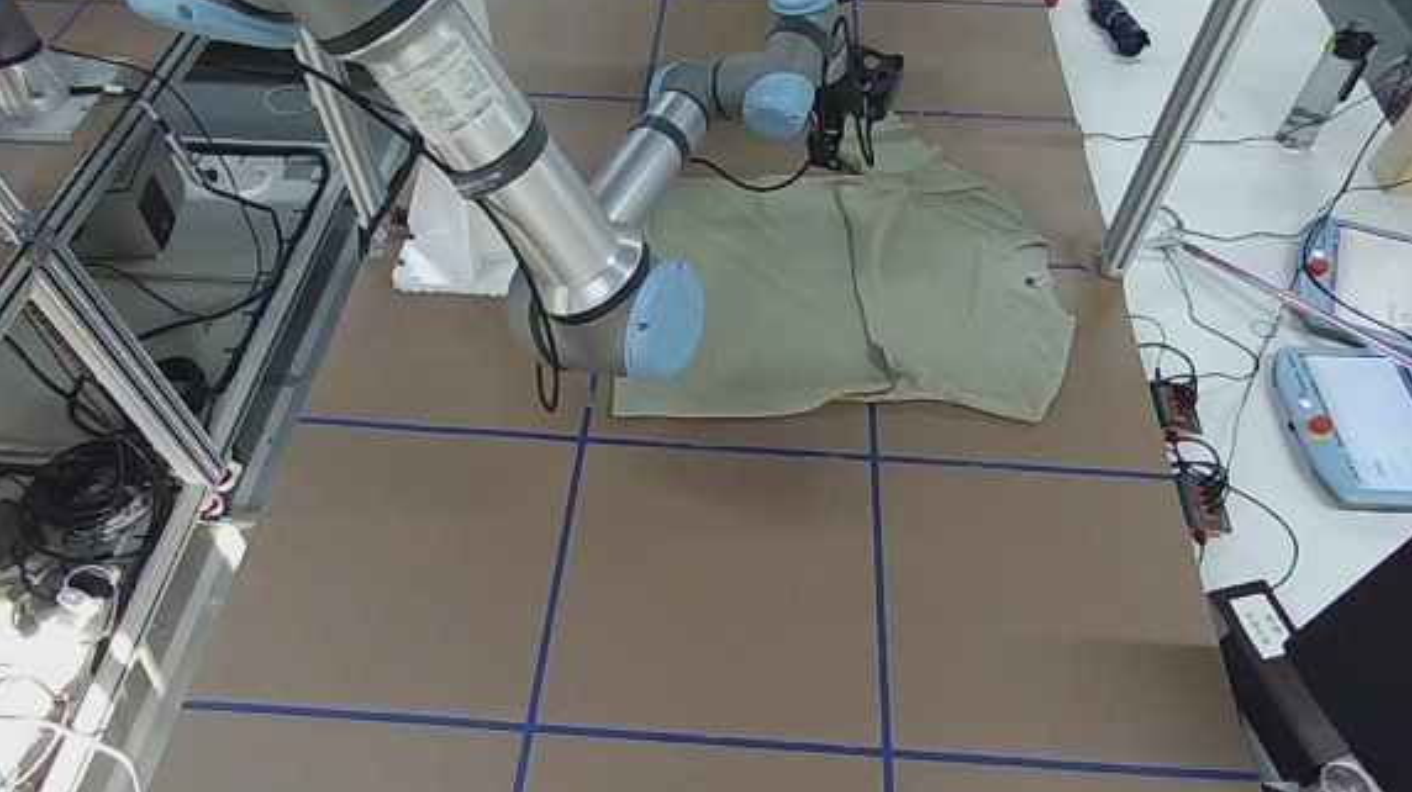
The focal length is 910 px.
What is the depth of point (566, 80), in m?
1.762
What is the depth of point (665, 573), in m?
1.131
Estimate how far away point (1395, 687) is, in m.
0.880
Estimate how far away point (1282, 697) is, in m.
1.082
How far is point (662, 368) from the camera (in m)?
0.868
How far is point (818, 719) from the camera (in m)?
1.028
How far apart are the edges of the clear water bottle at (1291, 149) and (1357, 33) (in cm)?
21.9
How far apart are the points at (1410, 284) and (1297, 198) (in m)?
0.263
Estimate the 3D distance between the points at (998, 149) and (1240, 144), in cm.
56.8
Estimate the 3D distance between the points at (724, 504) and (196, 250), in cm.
204.7
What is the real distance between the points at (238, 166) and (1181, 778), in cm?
293.4
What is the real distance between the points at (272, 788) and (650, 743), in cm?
40.9
